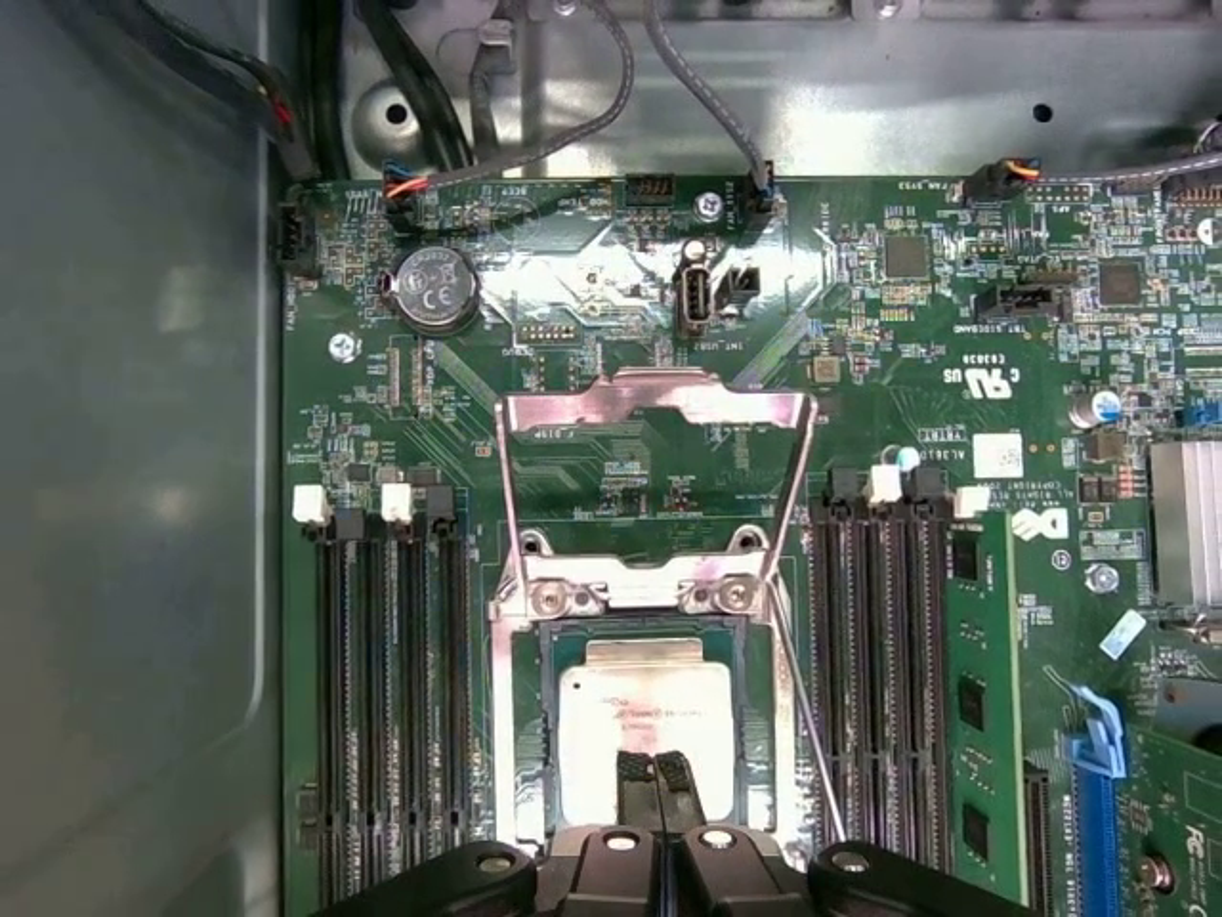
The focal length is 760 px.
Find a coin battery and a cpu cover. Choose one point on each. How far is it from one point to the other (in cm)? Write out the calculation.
Coin battery: pixel (434, 287), depth ≈ 18.9 cm
Cpu cover: pixel (653, 400), depth ≈ 14.1 cm
Offset in the image plane ≈ 6.2 cm
Depth offset = 18.9 − 14.1 = 4.8 cm
Straight-line distance = √(offset in the image plane² + depth offset²) = √(6.2² + 4.8²) = 7.8 cm
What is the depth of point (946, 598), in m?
0.188
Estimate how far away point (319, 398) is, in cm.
19.3
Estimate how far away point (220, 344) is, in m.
0.168
